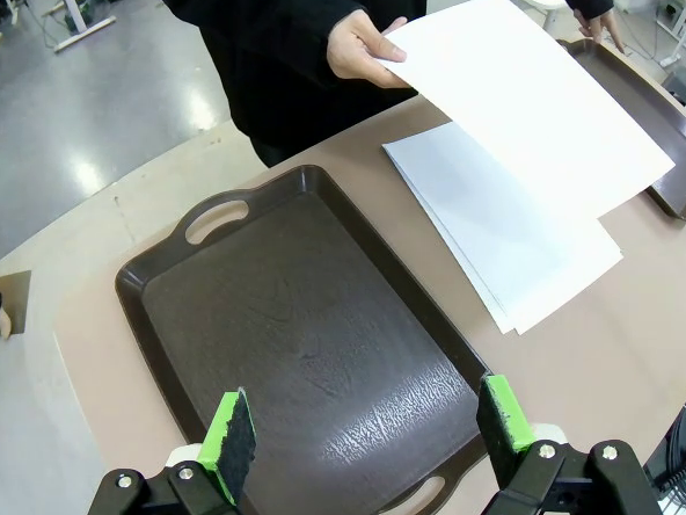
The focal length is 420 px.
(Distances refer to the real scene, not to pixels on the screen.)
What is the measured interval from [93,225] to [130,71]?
985 millimetres

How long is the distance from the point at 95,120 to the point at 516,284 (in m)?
2.065

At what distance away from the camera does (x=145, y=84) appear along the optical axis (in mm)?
1864

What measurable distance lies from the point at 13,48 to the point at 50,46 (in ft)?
1.727

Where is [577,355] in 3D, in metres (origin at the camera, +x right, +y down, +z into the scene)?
(0.277, 0.115, 0.433)

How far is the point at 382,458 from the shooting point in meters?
0.384

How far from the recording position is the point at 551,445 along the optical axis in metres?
0.093

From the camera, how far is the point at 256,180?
1.705 ft

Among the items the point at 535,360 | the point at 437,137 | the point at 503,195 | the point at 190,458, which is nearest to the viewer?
the point at 190,458

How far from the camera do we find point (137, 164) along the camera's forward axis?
163.3 centimetres

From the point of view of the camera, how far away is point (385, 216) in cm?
51.3

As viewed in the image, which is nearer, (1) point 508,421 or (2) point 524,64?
(1) point 508,421

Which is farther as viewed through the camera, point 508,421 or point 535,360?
point 535,360

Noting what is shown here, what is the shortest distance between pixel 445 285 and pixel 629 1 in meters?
3.172

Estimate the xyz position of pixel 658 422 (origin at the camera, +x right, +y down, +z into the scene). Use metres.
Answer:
(0.396, 0.205, 0.389)

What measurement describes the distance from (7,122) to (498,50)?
2632mm

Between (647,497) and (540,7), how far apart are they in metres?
1.133

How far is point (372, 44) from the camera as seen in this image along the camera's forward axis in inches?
15.31

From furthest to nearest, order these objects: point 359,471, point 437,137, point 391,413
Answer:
point 437,137 > point 391,413 > point 359,471

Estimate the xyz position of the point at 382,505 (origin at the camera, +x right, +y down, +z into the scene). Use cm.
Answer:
(4.0, 24.3, 36.3)

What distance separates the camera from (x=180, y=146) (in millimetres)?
1670

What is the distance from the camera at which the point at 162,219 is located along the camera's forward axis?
1511 millimetres
